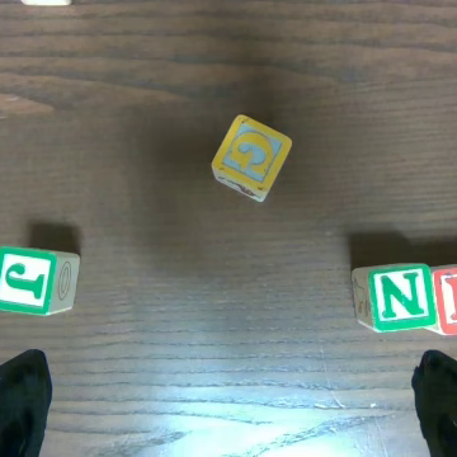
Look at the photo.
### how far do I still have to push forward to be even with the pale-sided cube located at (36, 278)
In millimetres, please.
95 mm.

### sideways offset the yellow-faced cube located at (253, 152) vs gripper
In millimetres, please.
Right 12 mm.

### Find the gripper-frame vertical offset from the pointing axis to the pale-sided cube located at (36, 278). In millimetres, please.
Down 35 mm.

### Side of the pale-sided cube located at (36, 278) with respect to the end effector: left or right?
Left.

